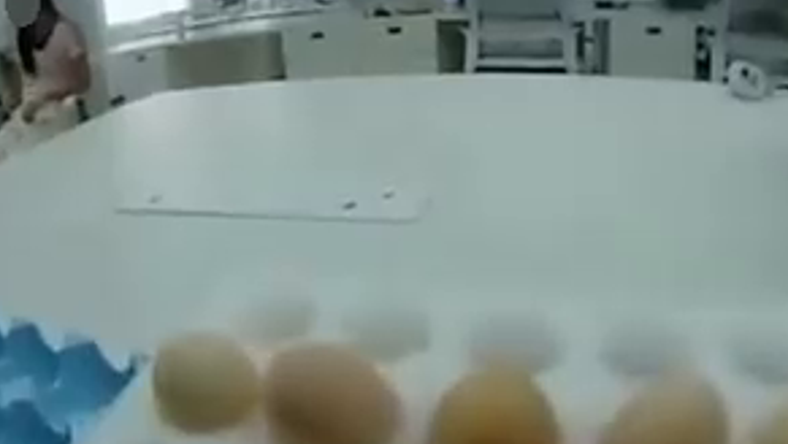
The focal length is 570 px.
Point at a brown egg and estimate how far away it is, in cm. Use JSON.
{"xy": [491, 423], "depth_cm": 15.8}
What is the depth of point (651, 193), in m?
0.428
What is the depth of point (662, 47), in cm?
227.3
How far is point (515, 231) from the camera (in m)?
0.379
